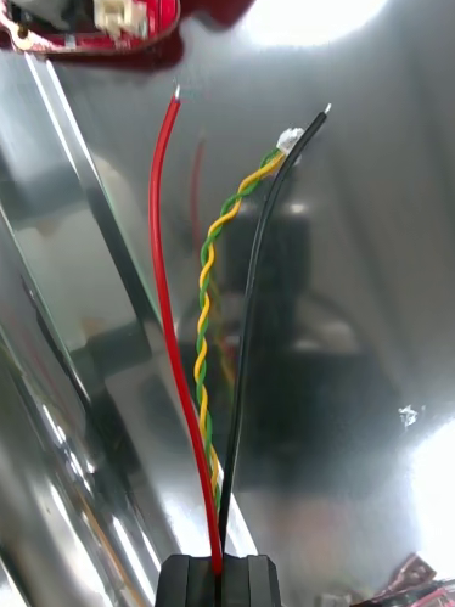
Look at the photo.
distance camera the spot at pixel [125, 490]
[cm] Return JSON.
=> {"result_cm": 13.0}
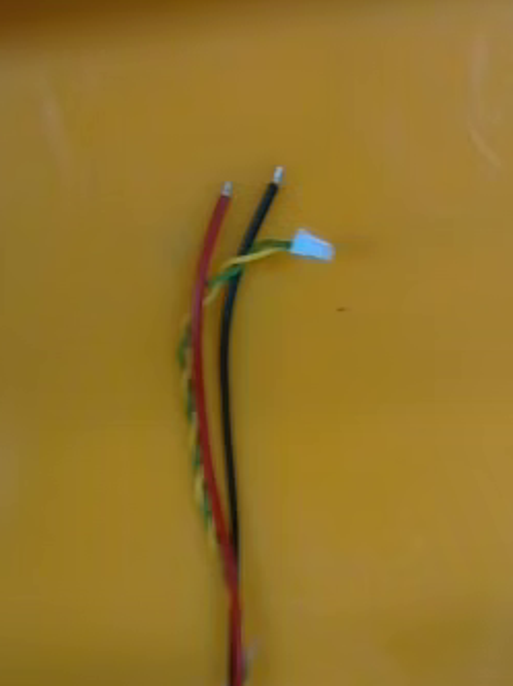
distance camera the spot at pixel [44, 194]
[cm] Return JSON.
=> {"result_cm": 14.5}
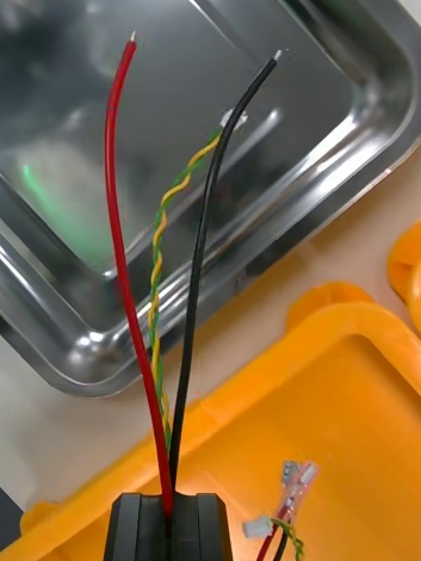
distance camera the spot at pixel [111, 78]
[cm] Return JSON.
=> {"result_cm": 25.2}
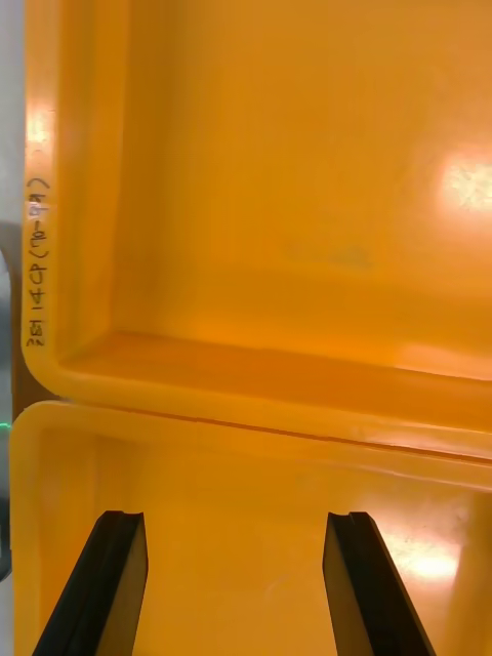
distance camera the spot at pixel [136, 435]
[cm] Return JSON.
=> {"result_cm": 20.3}
